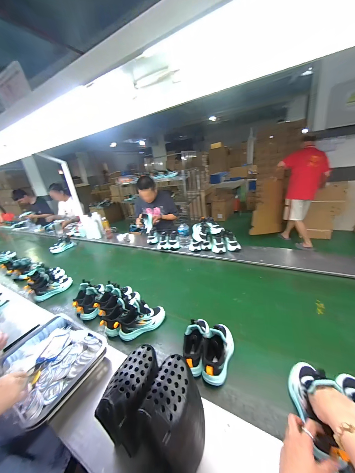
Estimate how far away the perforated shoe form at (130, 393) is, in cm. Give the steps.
Edges: (144, 344), (118, 446)
Physical size parallel to the image plane ≈ 25.0 cm
Size in pixels = √((144 − 118)² + (446 − 344)²) = 105 px
Focal length ≈ 180 px
Depth = focal length × physical size / size in pixels = 180 × 25.0 / 105 = 42.9 cm
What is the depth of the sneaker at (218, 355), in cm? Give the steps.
Edges: (221, 323), (213, 386)
Physical size parallel to the image plane ≈ 20.9 cm
Size in pixels = √((221 − 213)² + (386 − 323)²) = 64 px
Depth = focal length × physical size / size in pixels = 180 × 20.9 / 64 = 58.8 cm
